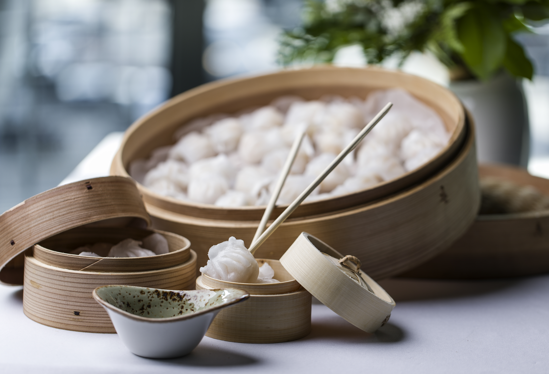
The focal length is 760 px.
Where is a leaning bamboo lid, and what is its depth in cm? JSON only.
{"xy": [338, 283], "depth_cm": 60.1}
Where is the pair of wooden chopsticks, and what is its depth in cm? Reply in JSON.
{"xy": [310, 187], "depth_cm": 66.0}
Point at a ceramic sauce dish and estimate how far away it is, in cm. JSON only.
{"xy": [163, 316], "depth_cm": 59.3}
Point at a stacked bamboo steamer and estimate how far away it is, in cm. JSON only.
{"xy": [336, 220], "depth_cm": 68.0}
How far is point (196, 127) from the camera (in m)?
0.968
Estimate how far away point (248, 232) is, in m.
0.683
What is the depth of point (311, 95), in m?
1.002
